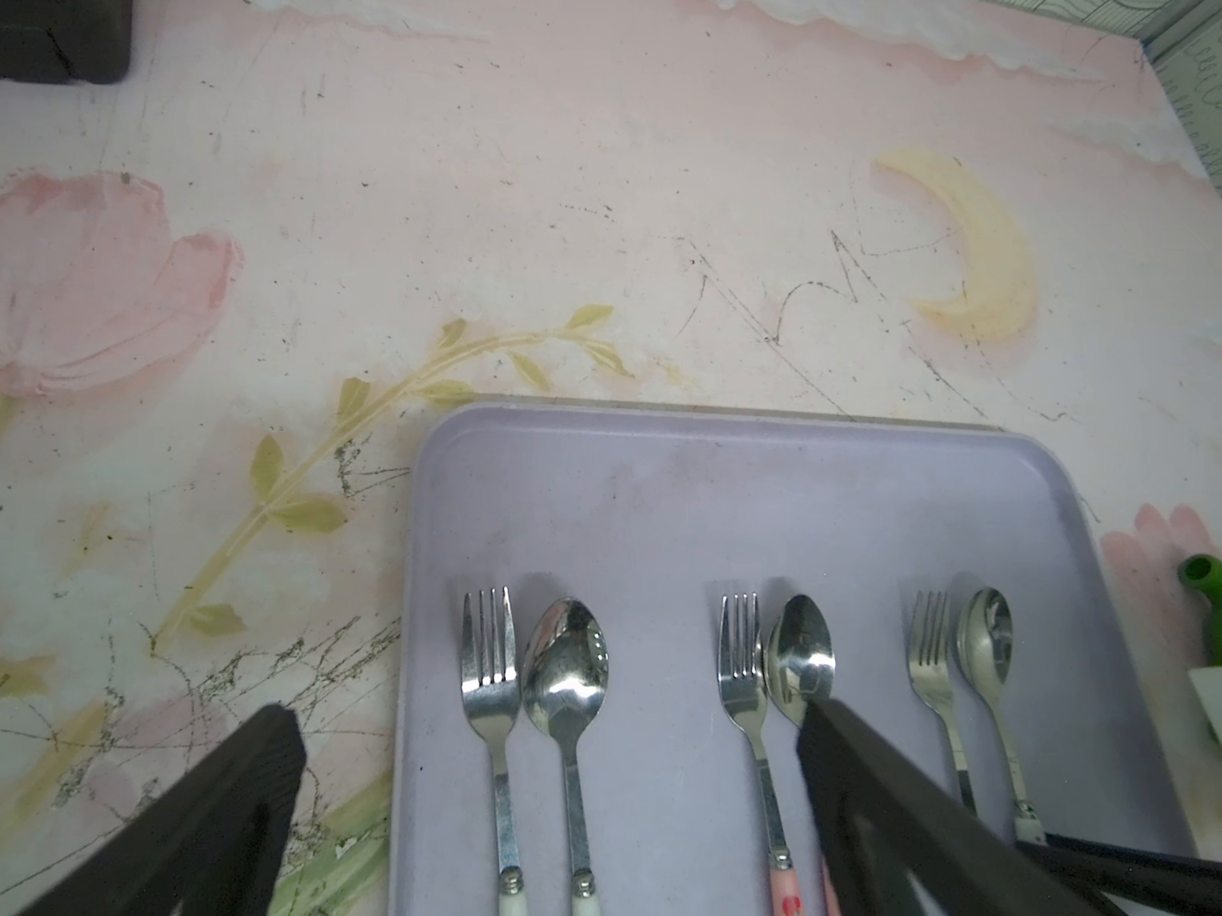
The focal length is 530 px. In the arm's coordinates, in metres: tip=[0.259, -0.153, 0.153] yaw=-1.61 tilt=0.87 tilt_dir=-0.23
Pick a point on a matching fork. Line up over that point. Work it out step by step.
Matching fork: pixel (489, 649)
Going straight down, the gripper lands at: (480, 694)
Error right in the image: about 0.003 m
Error up in the image: about 0.015 m
Image right, in the arm's axes = (cos(yaw), sin(yaw)) = (cos(-1.61), sin(-1.61)) = (-0.039, -0.999)
Image up, in the arm's axes = (-sin(yaw), cos(yaw)) = (0.999, -0.039)
Move = error right * image right + error up * image up = 0.003 * (-0.039, -0.999) + 0.015 * (0.999, -0.039) = (0.015, -0.004) m
New position = tip + move = (0.259, -0.153) + (0.015, -0.004) = (0.274, -0.157) m
Length of the move = sqrt(0.015^2 + (-0.004)^2) = 0.016 m
Lined up before moving (within 0.02 m)? 0.016 < 0.02, so yes
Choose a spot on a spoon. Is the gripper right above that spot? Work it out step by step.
Spoon: pixel (568, 649)
Going straight down, the gripper lands at: (480, 694)
Error right in the image: about 0.032 m
Error up in the image: about 0.015 m
Image right, in the arm's axes = (cos(yaw), sin(yaw)) = (cos(-1.61), sin(-1.61)) = (-0.039, -0.999)
Image up, in the arm's axes = (-sin(yaw), cos(yaw)) = (0.999, -0.039)
Move = error right * image right + error up * image up = 0.032 * (-0.039, -0.999) + 0.015 * (0.999, -0.039) = (0.014, -0.033) m
New position = tip + move = (0.259, -0.153) + (0.014, -0.033) = (0.273, -0.186) m
Length of the move = sqrt(0.014^2 + (-0.033)^2) = 0.036 m
Lined up (within 0.02 m)? 0.036 >= 0.02, so no
